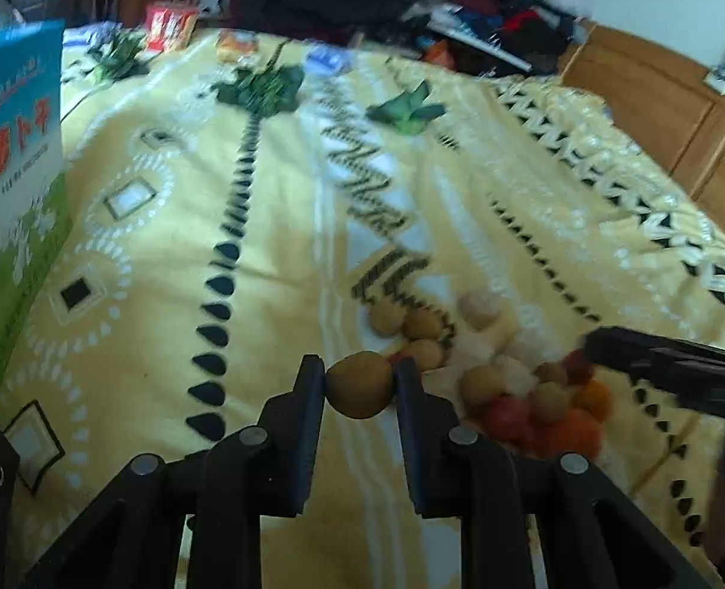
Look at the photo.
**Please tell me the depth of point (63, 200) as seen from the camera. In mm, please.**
183mm

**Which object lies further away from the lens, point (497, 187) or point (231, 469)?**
Point (497, 187)

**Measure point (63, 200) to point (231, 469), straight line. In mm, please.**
234mm

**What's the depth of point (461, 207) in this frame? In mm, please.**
392mm

